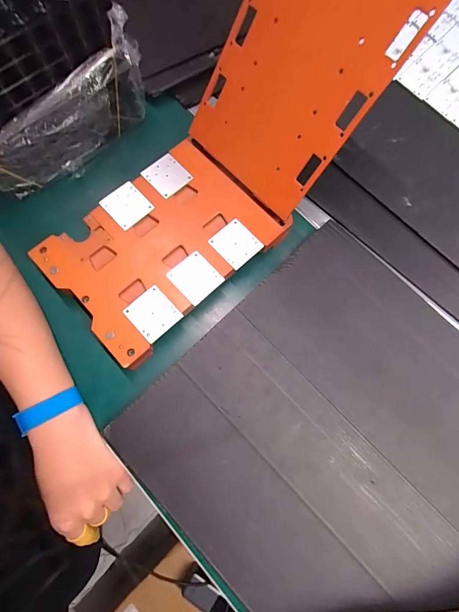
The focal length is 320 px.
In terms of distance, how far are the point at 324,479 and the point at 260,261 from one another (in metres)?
0.249

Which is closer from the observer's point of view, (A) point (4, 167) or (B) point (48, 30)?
(B) point (48, 30)

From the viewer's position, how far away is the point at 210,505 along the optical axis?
319mm

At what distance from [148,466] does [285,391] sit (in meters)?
0.161

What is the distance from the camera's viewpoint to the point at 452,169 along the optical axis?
0.414 m

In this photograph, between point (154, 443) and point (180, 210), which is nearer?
point (154, 443)

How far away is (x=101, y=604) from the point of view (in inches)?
35.04

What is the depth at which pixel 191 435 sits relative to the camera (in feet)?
1.096

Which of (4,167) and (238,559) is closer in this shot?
(238,559)

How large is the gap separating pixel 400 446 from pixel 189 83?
1.698ft

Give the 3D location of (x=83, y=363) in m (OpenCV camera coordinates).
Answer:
(-0.162, 0.064, 0.355)

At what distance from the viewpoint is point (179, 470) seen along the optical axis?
325 mm

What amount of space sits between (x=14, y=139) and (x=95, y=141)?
8.2cm

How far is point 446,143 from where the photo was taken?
1.399 ft

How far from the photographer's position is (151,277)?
0.347 meters

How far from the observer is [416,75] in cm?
44.8

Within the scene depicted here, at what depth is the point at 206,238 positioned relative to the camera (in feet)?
1.192

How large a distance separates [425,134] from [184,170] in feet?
1.066

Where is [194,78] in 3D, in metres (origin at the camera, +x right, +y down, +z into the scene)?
(-0.047, -0.311, 0.437)

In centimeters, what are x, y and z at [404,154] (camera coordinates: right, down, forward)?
(22.8, -19.7, 41.8)

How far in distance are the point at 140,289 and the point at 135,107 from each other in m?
0.251
